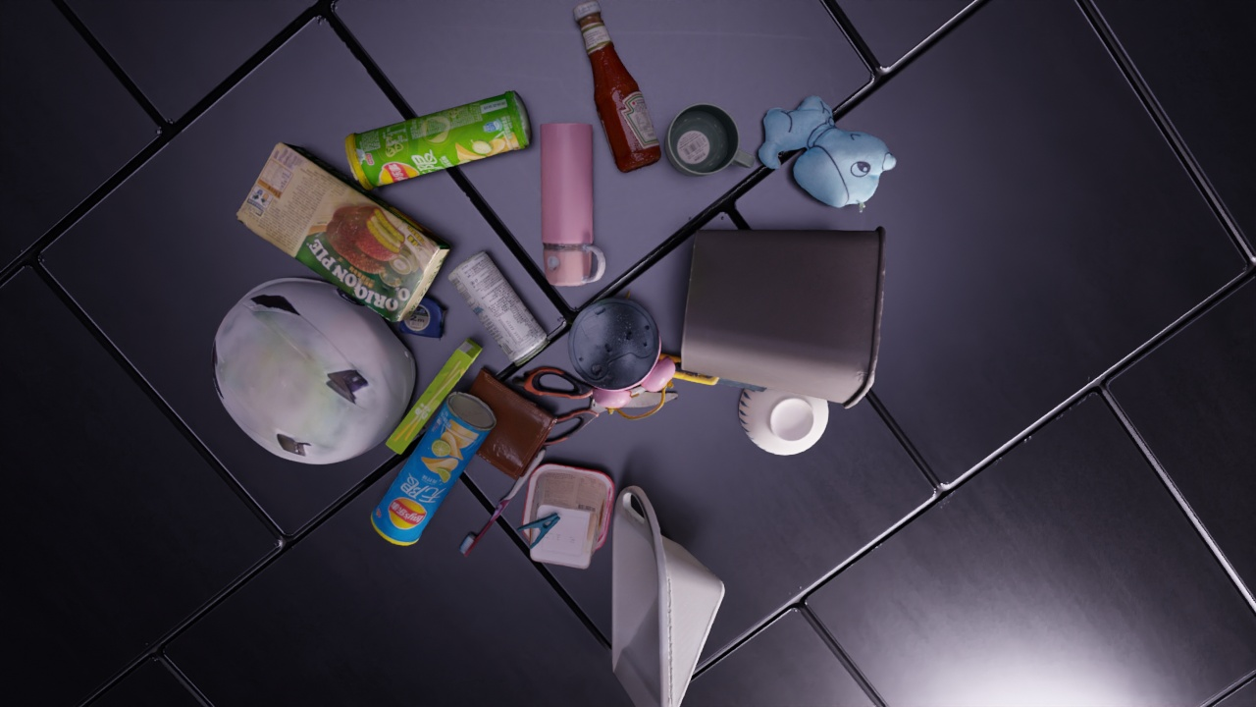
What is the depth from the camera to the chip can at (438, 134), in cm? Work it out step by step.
Edge pixels: (349, 164), (528, 115)
Actual span parallel to the image plane ≈ 22.8 cm
Apparent span = √((528 − 349)² + (164 − 115)²) = 186 px
Focal length ≈ 900 px
Depth = focal length × actual span / apparent span = 900 × 22.8 / 186 = 110.3 cm
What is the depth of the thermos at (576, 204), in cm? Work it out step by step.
Edge pixels: (565, 122), (575, 286)
Actual span parallel to the image plane ≈ 20.4 cm
Apparent span = √((575 − 565)² + (286 − 122)²) = 164 px
Depth = focal length × actual span / apparent span = 900 × 20.4 / 164 = 112.0 cm
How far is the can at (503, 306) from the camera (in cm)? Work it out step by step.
Edge pixels: (464, 261), (533, 354)
Actual span parallel to the image plane ≈ 14.8 cm
Apparent span = √((533 − 464)² + (354 − 261)²) = 116 px
Depth = focal length × actual span / apparent span = 900 × 14.8 / 116 = 114.8 cm
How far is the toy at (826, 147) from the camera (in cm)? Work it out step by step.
Edge pixels: (765, 114), (875, 191)
Actual span parallel to the image plane ≈ 16.9 cm
Apparent span = √((875 − 765)² + (191 − 114)²) = 134 px
Depth = focal length × actual span / apparent span = 900 × 16.9 / 134 = 113.5 cm
